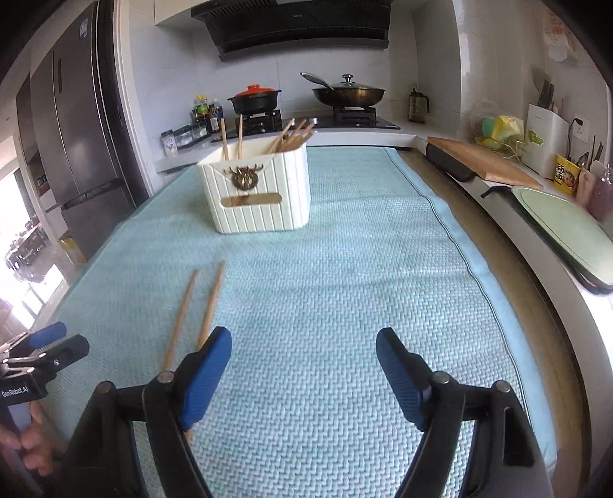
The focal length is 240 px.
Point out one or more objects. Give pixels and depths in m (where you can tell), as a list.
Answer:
- pale green mat [345,268]: 0.294 m
- red-lidded pot [255,98]: 0.814 m
- lidded wok [349,92]: 0.728 m
- cream ribbed box [261,192]: 0.324 m
- hob [313,118]
- wooden board [483,161]: 0.387 m

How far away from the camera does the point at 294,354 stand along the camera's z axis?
0.212m

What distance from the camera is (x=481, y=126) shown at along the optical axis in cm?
56.0

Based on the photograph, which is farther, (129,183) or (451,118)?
(129,183)

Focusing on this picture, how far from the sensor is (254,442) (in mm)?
148

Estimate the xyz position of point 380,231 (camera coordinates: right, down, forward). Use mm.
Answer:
(121, -53, 351)

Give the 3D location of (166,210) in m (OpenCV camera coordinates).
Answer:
(-0.340, -0.135, 0.503)

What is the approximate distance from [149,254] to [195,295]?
18.1cm

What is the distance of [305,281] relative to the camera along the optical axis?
284 millimetres

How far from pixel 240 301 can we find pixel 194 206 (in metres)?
0.338

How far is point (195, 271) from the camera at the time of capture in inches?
12.43

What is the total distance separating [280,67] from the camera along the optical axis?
3.108 feet

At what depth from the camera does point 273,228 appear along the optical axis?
1.199 ft

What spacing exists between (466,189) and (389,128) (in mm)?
484

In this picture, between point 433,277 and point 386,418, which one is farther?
point 433,277

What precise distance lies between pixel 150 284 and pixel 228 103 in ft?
4.153

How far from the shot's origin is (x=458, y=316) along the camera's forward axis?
0.215 m

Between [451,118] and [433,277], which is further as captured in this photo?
[451,118]
